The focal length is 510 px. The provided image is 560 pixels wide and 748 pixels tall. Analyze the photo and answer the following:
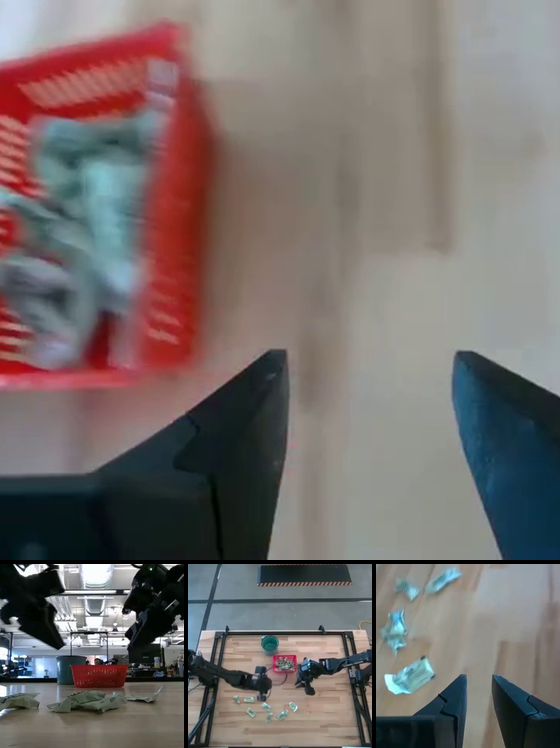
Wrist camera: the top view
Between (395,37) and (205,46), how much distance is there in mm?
107

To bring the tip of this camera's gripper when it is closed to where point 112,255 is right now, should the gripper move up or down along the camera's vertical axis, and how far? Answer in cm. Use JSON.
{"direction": "up", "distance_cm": 3.0}

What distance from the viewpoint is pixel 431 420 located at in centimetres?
18.1

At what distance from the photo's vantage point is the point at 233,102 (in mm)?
265

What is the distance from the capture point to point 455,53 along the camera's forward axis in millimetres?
225

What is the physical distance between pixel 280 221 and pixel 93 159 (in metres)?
0.092

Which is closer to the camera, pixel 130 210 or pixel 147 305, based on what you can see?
pixel 147 305

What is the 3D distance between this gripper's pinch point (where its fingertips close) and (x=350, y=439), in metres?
0.092

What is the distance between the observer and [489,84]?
0.214 m

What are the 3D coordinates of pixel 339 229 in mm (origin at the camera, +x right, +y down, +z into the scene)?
(27, -22, 220)

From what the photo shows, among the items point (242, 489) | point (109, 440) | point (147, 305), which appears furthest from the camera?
point (109, 440)

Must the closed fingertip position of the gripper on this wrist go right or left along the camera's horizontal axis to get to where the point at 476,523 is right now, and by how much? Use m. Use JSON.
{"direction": "right", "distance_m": 0.047}

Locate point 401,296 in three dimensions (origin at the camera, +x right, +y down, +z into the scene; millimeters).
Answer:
(50, 7, 200)

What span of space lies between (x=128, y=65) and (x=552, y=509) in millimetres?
239

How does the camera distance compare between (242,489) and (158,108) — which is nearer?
(242,489)

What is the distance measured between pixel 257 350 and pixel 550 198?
0.440 ft

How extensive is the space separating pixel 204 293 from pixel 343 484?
0.334 feet

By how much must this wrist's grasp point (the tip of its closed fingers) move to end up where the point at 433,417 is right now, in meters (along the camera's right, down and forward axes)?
(0.037, 0.031, 0.074)

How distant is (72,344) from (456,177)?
7.05 inches

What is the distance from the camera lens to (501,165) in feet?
0.660

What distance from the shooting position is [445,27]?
0.760 ft

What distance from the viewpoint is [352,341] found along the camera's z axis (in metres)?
0.202

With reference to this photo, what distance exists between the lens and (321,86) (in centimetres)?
24.8

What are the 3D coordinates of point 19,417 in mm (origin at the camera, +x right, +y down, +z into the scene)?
(-124, 66, 251)

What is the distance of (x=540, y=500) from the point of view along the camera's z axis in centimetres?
6.8

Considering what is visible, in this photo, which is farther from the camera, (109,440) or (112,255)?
(109,440)

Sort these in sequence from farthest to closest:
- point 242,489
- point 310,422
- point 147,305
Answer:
point 310,422 → point 147,305 → point 242,489
